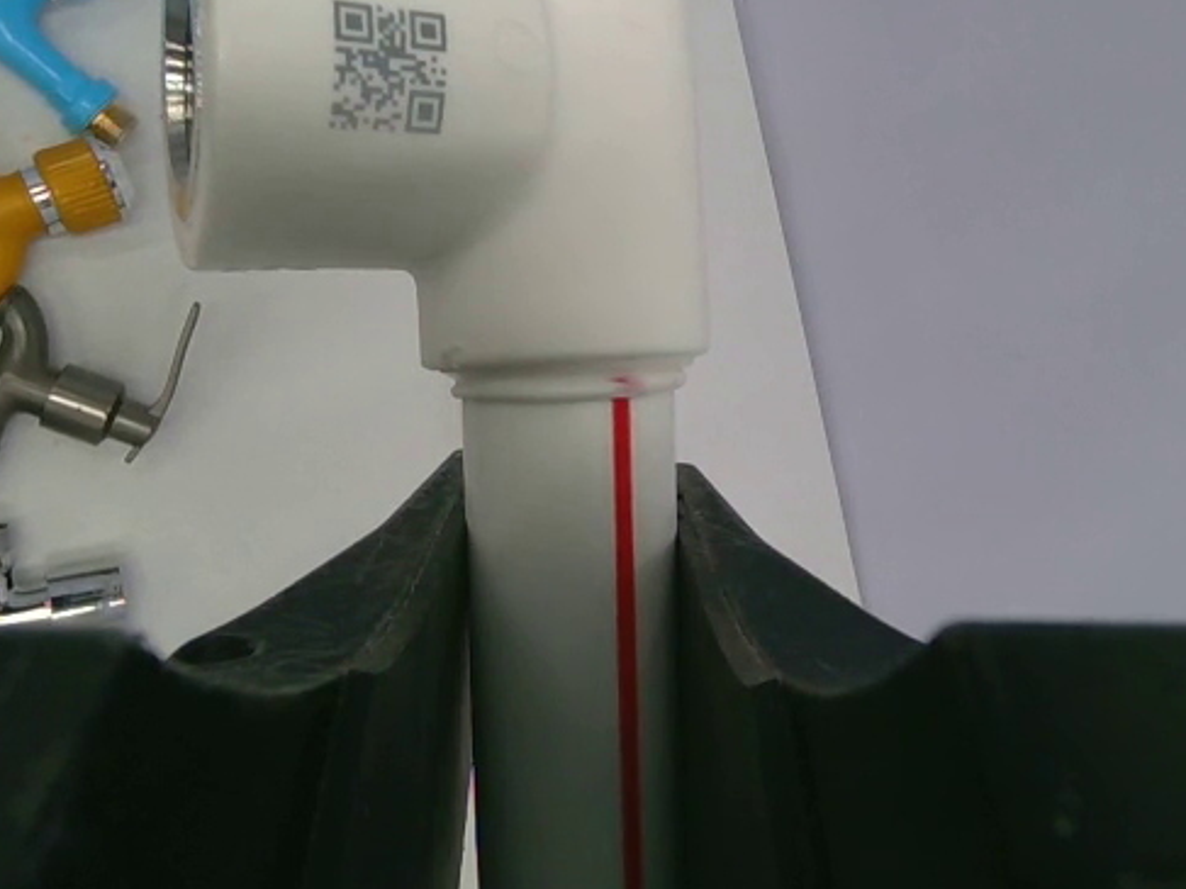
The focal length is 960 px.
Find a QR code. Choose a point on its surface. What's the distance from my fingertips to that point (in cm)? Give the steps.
Where the fingertips would meet: at (572, 477), depth ≈ 14.9 cm
QR code: at (388, 52), depth ≈ 8.5 cm
Ahead = object depth - fingertip depth = 8.5 - 14.9 = -6.4 cm
Right of the fingertips ≈ -1.5 cm
Down from the fingertips ≈ -4.6 cm
Total distance = √(ahead² + right² + down²) = √((-6.4)² + (-1.5)² + (-4.6)²) = 8.0 cm
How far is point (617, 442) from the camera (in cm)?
10.7
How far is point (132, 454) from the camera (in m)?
0.426
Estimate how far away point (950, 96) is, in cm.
55.3
